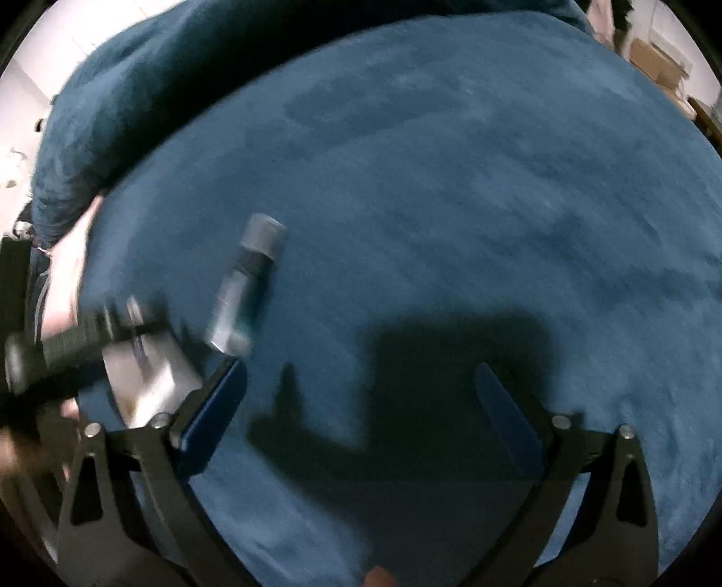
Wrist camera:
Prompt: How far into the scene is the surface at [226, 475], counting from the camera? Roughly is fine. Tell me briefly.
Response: Its depth is about 14 centimeters.

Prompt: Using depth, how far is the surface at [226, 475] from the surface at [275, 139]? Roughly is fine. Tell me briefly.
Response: Just about 29 centimeters.

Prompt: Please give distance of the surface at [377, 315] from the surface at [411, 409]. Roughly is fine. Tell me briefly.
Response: Roughly 5 centimeters in a straight line.

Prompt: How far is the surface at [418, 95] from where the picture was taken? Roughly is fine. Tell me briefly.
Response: I'd estimate 21 centimeters.

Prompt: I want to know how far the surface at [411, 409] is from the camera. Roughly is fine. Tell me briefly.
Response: Around 12 centimeters.

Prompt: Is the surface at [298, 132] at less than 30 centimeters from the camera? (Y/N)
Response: Y

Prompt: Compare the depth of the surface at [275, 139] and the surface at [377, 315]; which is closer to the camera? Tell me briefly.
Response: The surface at [377, 315] sits closer.

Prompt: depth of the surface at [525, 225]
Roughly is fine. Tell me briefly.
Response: Roughly 14 centimeters from the viewpoint.

